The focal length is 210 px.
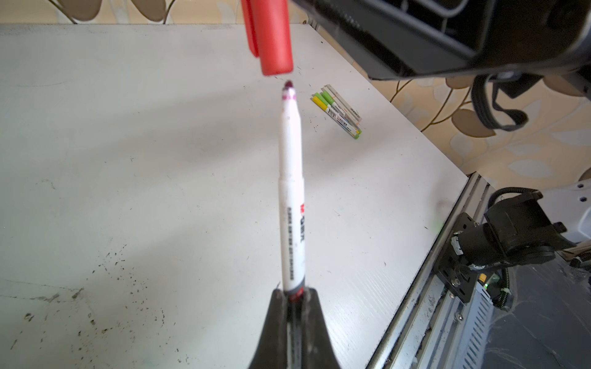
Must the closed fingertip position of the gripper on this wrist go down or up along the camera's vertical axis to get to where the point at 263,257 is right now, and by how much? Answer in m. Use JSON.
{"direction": "down", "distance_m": 0.043}

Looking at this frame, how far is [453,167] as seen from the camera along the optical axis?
57.3 centimetres

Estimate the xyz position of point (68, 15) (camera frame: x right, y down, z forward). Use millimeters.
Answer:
(-428, -298, 389)

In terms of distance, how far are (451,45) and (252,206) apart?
283 millimetres

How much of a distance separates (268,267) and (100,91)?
37.1 centimetres

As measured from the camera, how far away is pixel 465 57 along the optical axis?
0.233 ft

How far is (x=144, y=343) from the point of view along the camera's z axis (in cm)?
20.4

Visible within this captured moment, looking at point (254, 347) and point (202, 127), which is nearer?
point (254, 347)

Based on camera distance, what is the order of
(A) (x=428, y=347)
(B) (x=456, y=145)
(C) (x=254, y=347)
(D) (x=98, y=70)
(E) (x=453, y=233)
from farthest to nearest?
1. (B) (x=456, y=145)
2. (E) (x=453, y=233)
3. (D) (x=98, y=70)
4. (A) (x=428, y=347)
5. (C) (x=254, y=347)

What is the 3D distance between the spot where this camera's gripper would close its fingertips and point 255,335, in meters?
0.19

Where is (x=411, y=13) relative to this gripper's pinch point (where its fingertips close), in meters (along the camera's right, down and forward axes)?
(0.038, -0.102, -0.029)

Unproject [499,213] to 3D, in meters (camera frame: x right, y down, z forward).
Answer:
(0.333, 0.044, 0.334)

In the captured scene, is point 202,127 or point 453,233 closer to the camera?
point 202,127

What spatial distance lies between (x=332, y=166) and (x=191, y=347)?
0.33m

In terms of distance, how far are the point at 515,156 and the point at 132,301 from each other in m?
0.83

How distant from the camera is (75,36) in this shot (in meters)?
0.37

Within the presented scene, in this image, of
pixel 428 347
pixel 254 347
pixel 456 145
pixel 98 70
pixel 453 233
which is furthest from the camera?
pixel 456 145

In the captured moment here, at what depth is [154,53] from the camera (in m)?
0.41

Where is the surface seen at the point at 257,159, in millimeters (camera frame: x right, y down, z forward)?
(-65, -41, 362)

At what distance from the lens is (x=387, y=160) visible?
1.602 feet

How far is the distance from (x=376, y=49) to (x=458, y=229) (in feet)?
1.60

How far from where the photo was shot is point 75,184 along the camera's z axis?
0.25m

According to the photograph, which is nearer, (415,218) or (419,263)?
(419,263)

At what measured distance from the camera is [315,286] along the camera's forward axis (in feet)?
0.94

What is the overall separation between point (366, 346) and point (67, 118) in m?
0.50

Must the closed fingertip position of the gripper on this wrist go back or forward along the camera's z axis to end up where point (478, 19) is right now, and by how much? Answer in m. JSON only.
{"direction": "back", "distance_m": 0.027}

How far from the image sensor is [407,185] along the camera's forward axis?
0.46m
